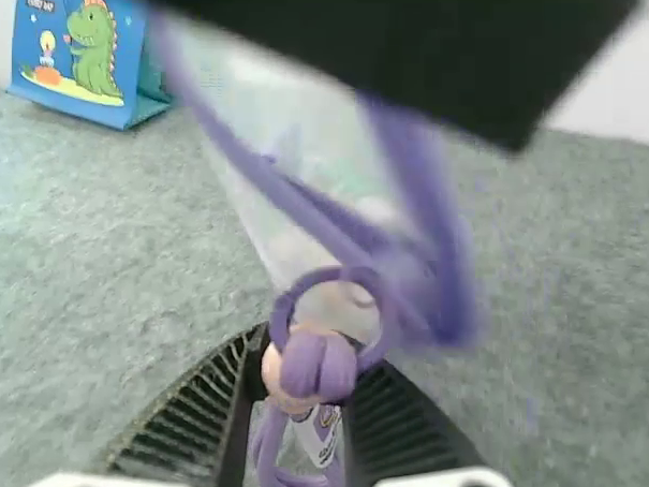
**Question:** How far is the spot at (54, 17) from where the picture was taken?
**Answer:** 53.3 centimetres.

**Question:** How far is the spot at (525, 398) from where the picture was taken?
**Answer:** 26.0 centimetres.

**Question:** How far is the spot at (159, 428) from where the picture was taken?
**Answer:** 8.6 centimetres.

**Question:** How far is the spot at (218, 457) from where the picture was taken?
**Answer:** 8.1 centimetres.

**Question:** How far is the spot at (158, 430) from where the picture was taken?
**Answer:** 8.6 centimetres.

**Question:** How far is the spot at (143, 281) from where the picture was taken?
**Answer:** 35.2 centimetres.

